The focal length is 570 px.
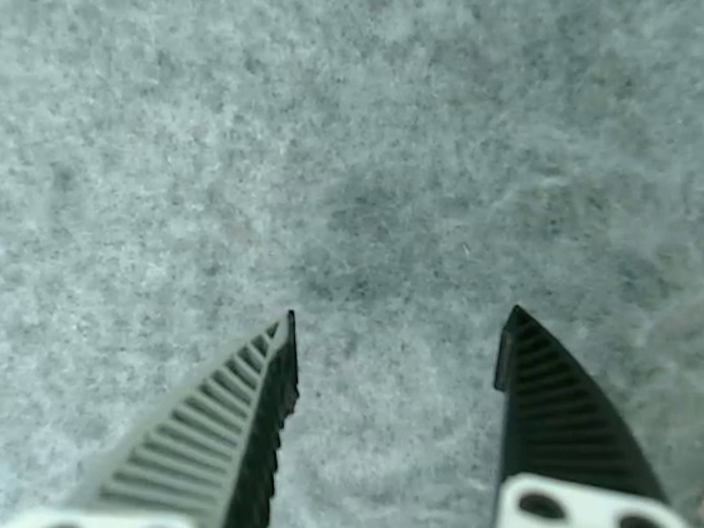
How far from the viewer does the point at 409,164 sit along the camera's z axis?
12.8 cm

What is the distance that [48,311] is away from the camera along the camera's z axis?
0.444ft

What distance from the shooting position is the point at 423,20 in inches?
4.74

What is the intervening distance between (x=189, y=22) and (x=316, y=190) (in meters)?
0.043

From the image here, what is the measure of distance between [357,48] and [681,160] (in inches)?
3.12

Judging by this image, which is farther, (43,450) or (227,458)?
(43,450)

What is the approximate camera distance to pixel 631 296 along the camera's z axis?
140mm

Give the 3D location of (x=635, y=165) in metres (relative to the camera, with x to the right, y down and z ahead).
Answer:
(0.066, -0.023, 0.131)

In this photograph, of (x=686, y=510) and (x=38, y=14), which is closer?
(x=38, y=14)

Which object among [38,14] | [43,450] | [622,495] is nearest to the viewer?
[622,495]

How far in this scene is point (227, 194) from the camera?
0.419ft

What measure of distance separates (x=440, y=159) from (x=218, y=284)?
59mm

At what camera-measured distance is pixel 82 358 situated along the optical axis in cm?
13.9

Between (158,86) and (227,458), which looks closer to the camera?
(227,458)

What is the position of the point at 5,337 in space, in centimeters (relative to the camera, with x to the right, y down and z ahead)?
(-8.2, 1.7, 13.7)

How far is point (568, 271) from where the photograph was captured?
0.137m

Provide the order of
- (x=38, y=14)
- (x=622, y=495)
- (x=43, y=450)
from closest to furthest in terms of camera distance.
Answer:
1. (x=622, y=495)
2. (x=38, y=14)
3. (x=43, y=450)

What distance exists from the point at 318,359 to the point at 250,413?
47mm

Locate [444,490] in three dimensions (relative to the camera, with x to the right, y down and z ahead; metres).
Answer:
(0.025, 0.060, 0.152)

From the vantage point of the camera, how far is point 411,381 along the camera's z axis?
0.471 ft

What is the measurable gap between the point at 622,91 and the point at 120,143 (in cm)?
11.1

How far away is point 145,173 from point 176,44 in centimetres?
2.8

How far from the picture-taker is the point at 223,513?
3.02 inches
